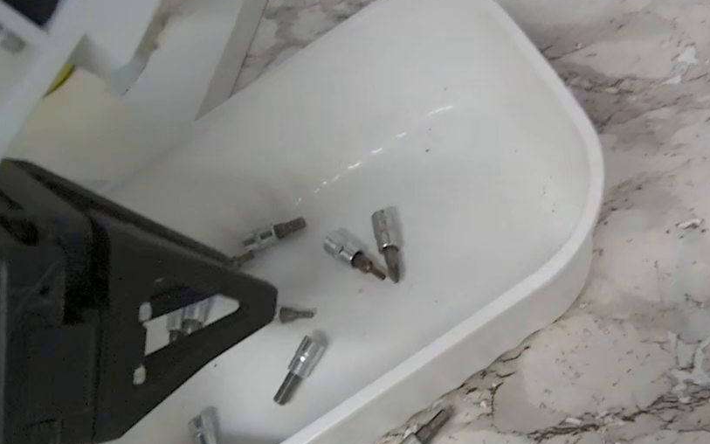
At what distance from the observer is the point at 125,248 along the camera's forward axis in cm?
18.6

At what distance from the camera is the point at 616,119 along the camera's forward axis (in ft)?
0.951

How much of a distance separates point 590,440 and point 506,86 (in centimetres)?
16.3

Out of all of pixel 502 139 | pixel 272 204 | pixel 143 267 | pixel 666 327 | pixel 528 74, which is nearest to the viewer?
pixel 143 267

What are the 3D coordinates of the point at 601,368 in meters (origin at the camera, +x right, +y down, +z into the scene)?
(0.107, 0.058, 0.235)

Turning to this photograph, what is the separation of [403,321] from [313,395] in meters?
0.055

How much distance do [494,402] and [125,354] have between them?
14.5cm

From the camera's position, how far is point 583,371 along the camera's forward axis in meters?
0.238

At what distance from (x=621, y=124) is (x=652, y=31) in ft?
0.187

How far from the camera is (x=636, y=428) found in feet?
0.710

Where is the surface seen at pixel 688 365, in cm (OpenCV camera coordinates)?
(13.9, 5.4, 21.8)

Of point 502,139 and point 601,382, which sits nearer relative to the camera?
point 601,382

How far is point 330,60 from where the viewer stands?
12.10 inches

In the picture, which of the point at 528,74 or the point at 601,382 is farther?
the point at 528,74

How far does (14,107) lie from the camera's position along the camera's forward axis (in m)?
0.191

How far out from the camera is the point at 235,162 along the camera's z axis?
32.8 centimetres

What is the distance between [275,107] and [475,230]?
11.0 cm

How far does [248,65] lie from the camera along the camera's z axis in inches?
16.98

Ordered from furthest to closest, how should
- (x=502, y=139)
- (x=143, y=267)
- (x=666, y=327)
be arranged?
(x=502, y=139), (x=666, y=327), (x=143, y=267)

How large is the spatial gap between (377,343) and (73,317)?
0.140 m

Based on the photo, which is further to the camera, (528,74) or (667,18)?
(667,18)

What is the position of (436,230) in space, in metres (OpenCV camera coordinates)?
(0.043, 0.004, 0.303)

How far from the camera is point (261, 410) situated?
301 mm
